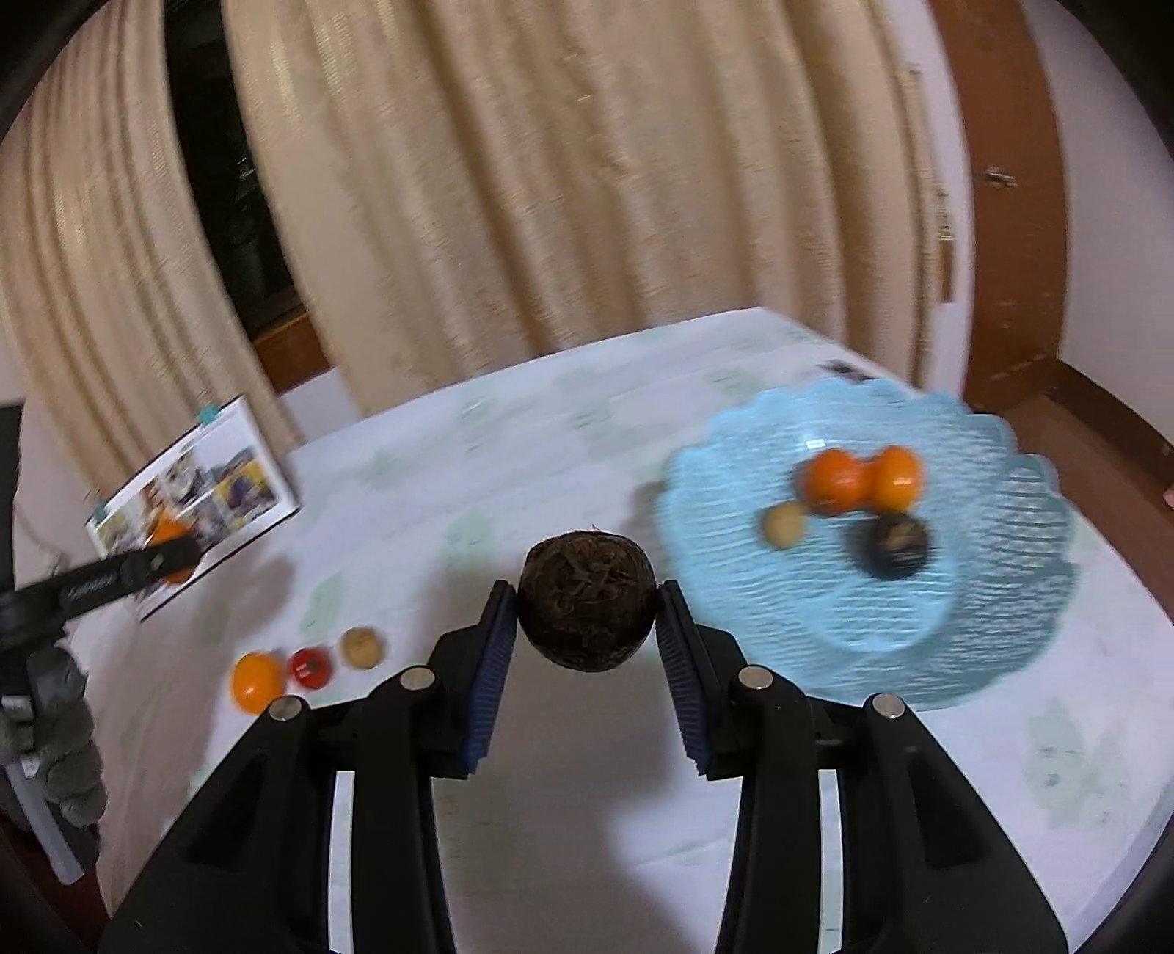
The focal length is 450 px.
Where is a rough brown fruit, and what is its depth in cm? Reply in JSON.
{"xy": [588, 584], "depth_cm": 11.1}
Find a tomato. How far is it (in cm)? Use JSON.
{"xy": [837, 475], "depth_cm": 22.1}
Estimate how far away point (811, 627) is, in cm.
18.9
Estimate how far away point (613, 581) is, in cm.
11.1
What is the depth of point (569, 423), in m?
0.408
